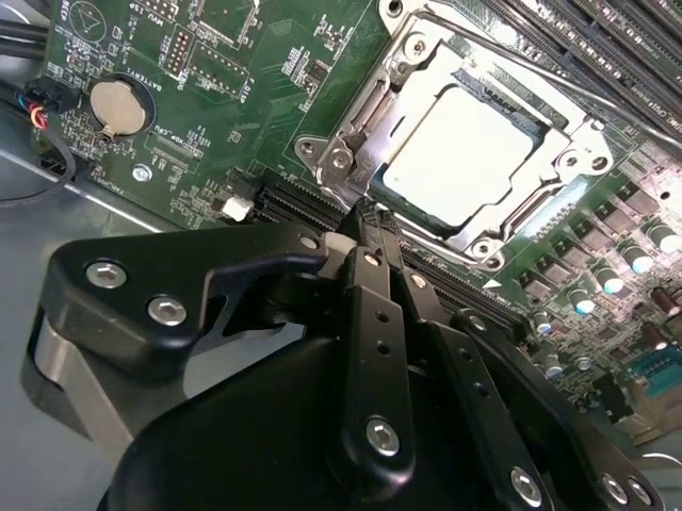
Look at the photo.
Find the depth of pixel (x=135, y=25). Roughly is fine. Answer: 6 inches
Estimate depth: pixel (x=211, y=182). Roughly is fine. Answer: 7 inches
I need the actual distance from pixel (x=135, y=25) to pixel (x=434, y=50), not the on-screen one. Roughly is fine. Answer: 4 inches
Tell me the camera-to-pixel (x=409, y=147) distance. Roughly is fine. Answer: 6 inches
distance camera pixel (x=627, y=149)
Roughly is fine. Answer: 6 inches
